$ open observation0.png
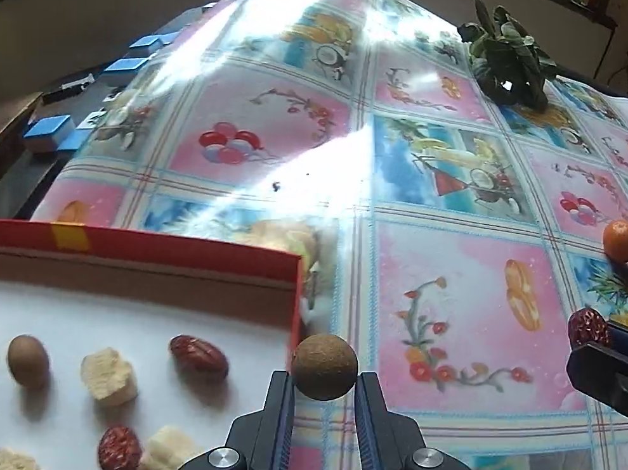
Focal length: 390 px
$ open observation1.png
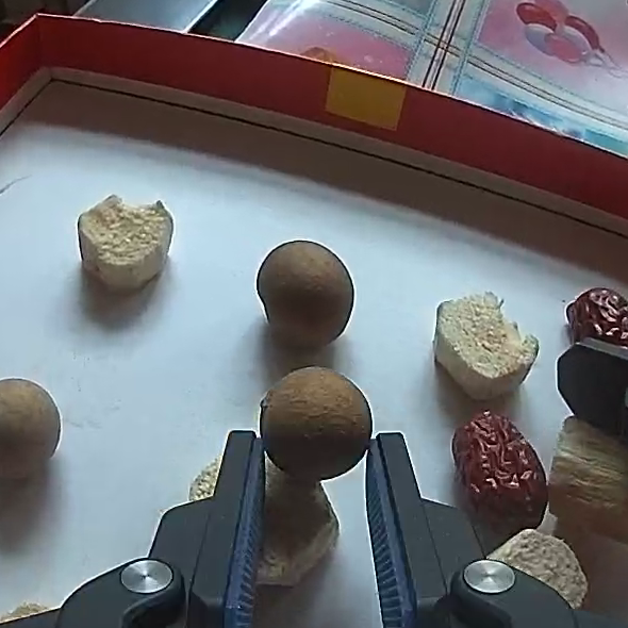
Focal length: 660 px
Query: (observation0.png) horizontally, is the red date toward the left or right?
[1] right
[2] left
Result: 2
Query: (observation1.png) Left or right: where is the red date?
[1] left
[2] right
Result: 2
